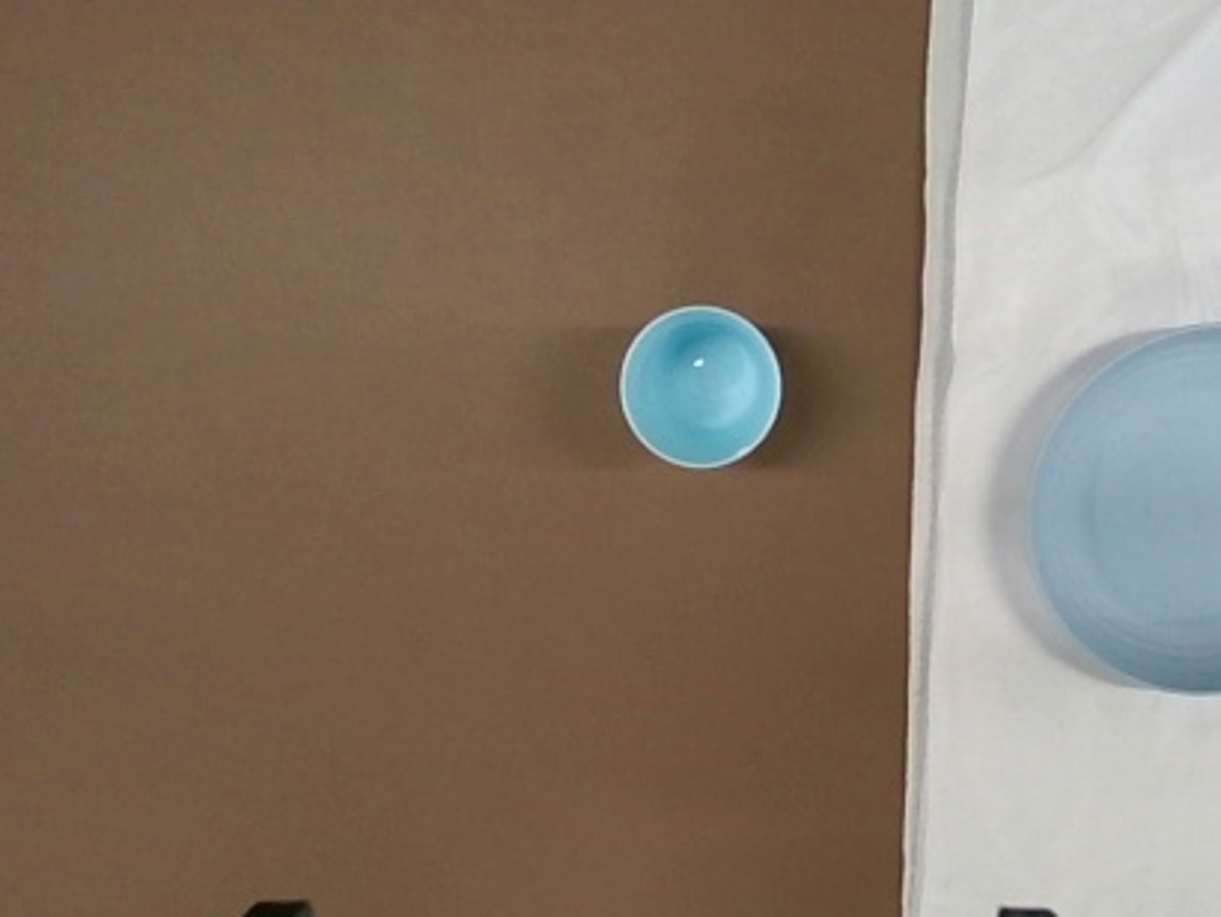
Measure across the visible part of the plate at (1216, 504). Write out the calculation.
Actual size ≈ 19.6 cm
Edge pixels: (1216, 326), (1216, 689)
Size in the image = 689 - 326 = 363 px
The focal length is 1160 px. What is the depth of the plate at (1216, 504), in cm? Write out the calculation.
Distance from the camera = focal length · actual size / size in the image = 1160 · 19.6 / 363 = 62.6 cm
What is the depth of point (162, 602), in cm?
66.0
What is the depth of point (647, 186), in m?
0.615
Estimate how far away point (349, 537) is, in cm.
65.1
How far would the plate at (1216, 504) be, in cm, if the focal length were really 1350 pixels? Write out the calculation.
Distance from the camera = focal length · actual size / size in the image = 1350 · 19.6 / 363 = 72.9 cm
